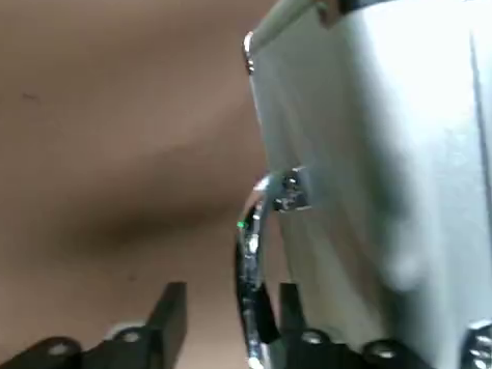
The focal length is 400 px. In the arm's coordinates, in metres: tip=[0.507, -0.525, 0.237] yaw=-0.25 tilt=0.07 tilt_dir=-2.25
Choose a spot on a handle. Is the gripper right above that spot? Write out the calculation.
Handle: pixel (251, 266)
Going straight down, the gripper lands at: (233, 304)
Gap right in the picture: about 0.008 m
Gap up in the picture: about 0.018 m
Picture right, in the arm's axes = (cos(yaw), sin(yaw)) = (cos(-0.25), sin(-0.25)) = (0.969, -0.247)
Picture up, in the arm's axes = (-sin(yaw), cos(yaw)) = (0.247, 0.969)
Move = gap right * picture right + gap up * picture up = 0.008 * (0.969, -0.247) + 0.018 * (0.247, 0.969) = (0.012, 0.015) m
Goal = tip + move = (0.507, -0.525) + (0.012, 0.015) = (0.519, -0.510) m
Length of the move = sqrt(0.012^2 + 0.015^2) = 0.019 m
Lined up (within 0.02 m)? 0.019 < 0.02, so yes
